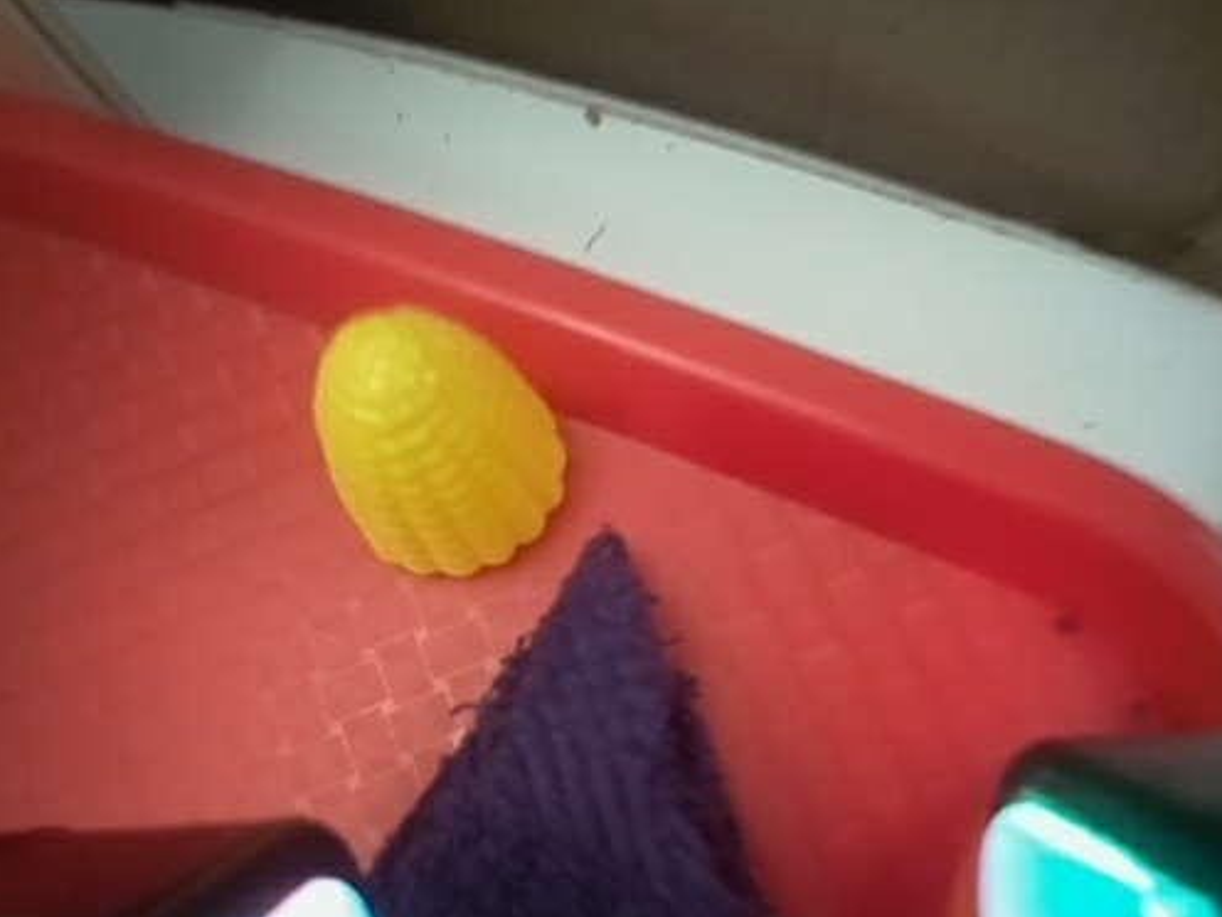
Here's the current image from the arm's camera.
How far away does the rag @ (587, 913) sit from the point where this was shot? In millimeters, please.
100 mm
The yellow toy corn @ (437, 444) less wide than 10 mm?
No
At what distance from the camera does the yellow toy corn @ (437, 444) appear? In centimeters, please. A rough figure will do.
9 cm
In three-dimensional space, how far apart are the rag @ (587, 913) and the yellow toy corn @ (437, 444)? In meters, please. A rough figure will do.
0.06 m
